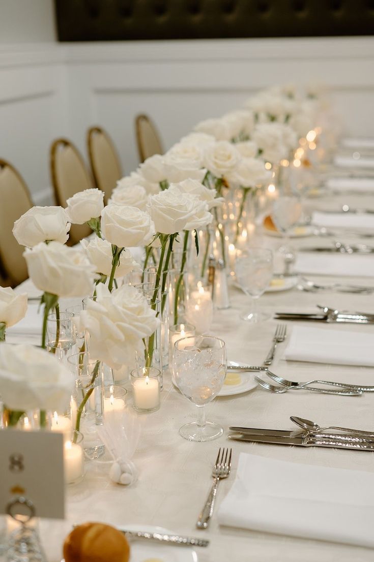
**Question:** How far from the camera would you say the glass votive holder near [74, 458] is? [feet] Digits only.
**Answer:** 5.0

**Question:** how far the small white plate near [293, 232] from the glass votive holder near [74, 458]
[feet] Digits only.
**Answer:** 5.0

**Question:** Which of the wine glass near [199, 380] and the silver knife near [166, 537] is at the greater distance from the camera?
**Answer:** wine glass

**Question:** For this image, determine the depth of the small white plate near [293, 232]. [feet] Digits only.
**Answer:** 9.5

